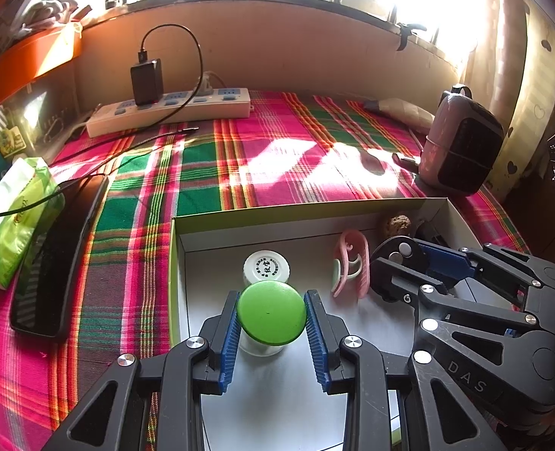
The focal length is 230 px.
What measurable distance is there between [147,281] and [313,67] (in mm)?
478

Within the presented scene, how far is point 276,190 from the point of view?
20.6 centimetres

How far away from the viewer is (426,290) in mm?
96

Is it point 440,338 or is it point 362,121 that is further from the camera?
point 362,121

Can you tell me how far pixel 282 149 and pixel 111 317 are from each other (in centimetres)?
22.8

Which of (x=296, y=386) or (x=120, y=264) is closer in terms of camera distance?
(x=296, y=386)

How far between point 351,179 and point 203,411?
0.784 ft

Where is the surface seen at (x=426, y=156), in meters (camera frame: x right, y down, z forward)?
(0.186, -0.089, 0.242)

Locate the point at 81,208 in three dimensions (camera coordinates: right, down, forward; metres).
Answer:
(-0.172, -0.018, 0.154)

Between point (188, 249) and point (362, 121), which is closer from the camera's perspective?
point (188, 249)

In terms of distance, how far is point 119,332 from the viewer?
0.361 ft

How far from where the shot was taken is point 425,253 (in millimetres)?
141

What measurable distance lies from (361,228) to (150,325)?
16.9 centimetres

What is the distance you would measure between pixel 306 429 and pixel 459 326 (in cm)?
9.3

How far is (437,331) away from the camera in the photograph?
0.232 feet

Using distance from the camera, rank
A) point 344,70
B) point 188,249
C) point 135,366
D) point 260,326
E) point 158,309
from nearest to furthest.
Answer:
1. point 135,366
2. point 260,326
3. point 158,309
4. point 188,249
5. point 344,70

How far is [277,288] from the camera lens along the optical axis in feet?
0.357

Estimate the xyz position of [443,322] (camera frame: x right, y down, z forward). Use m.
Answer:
(0.071, 0.040, 0.076)

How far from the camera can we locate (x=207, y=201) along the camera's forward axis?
0.188 m

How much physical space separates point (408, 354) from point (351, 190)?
0.159 m

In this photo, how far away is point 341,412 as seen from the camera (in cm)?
9.7

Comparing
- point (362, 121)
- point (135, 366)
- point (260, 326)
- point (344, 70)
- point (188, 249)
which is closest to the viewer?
point (135, 366)

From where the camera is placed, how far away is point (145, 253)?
5.86 inches
